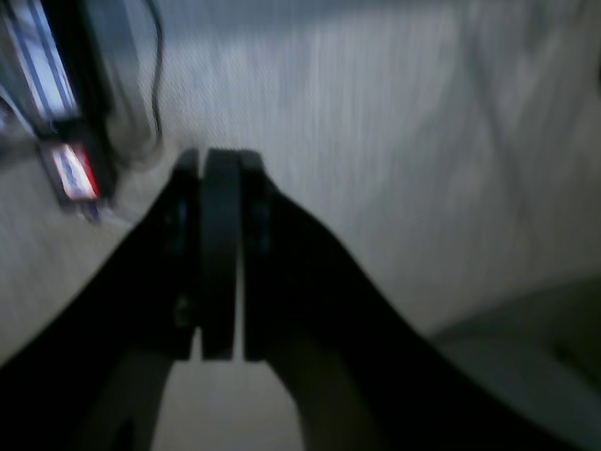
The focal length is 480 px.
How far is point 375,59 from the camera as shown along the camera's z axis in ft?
0.82

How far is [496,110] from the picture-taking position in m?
0.28

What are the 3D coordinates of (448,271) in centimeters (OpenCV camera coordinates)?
(9.8, 3.1, 34.5)

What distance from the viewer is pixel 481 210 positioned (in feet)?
1.06

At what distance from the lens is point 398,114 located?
272 millimetres

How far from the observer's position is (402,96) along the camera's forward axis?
26.6 cm

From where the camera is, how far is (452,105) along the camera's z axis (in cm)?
27.7

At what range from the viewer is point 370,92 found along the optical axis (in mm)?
260

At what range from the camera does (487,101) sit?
0.28m

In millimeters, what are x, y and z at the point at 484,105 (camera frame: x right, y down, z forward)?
(99, -66, 282)

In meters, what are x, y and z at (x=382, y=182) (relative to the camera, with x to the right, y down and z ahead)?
(0.047, -0.025, 0.292)

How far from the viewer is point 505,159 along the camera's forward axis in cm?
30.5
